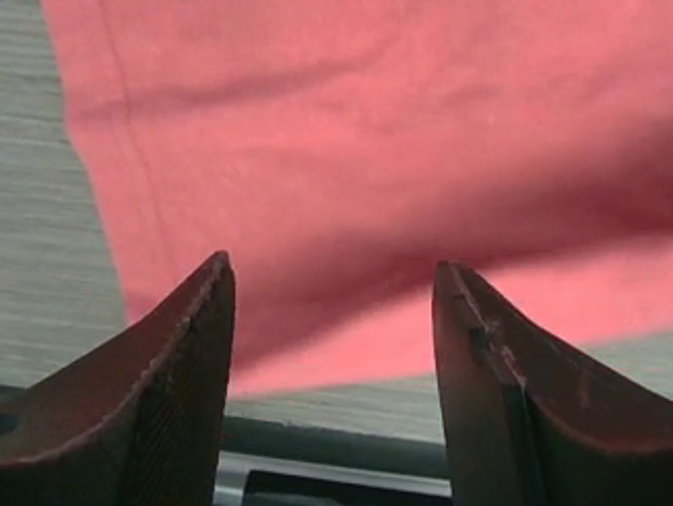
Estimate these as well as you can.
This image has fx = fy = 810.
range to point (186, 193) ... 28 centimetres.
point (457, 288) depth (from camera) ... 13 centimetres.
camera depth of point (304, 143) ... 26 centimetres.
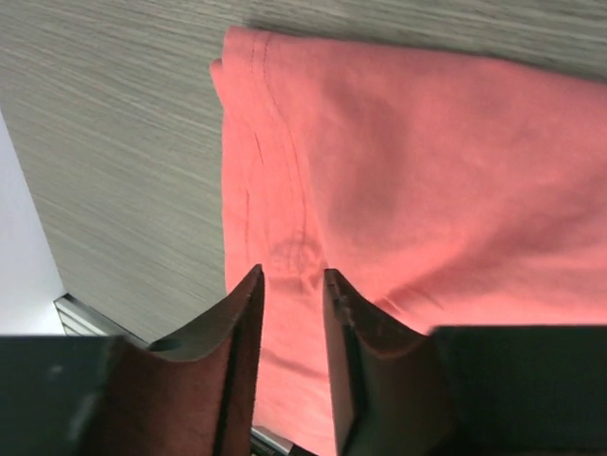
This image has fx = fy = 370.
range to point (201, 47) ... 19 centimetres.
point (207, 340) depth (from camera) ... 8 centimetres.
camera depth of point (203, 139) ... 22 centimetres.
